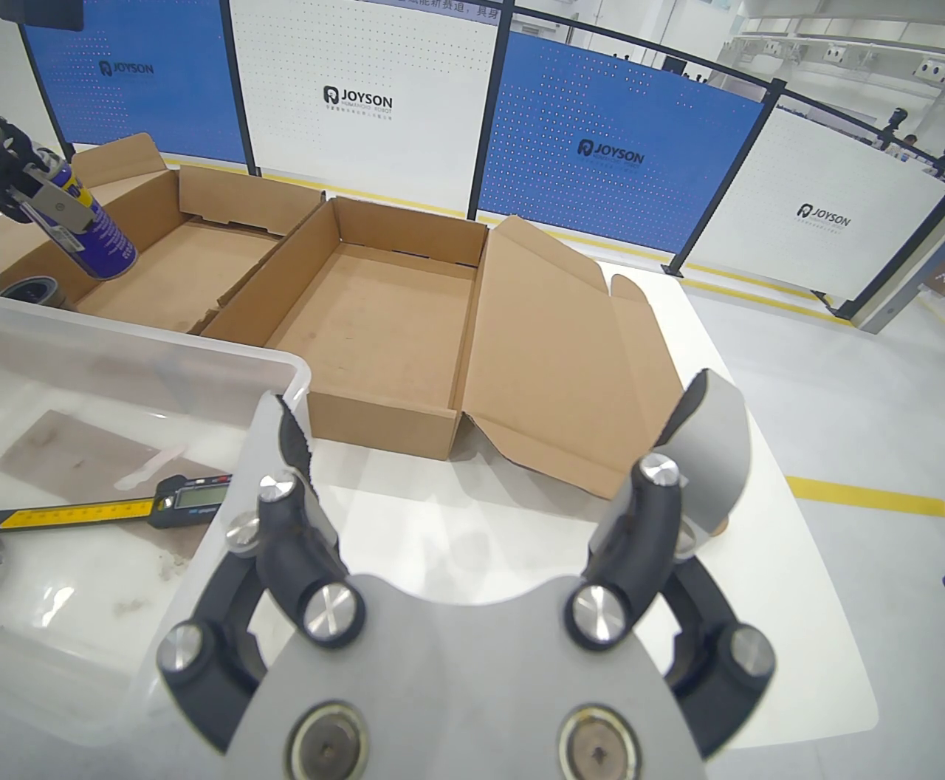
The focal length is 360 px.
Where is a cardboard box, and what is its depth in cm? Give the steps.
Pixel: (418, 320)
Endpoints: (240, 290), (678, 381)
Apparent size = √((678 − 240)² + (381 − 290)²) = 447 px
Physical size ≈ 47.5 cm
Distance = focal length × physical size / apparent size = 360 × 47.5 / 447 = 38.3 cm
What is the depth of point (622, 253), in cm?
242.3
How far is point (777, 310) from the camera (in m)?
2.241
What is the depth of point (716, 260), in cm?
239.1
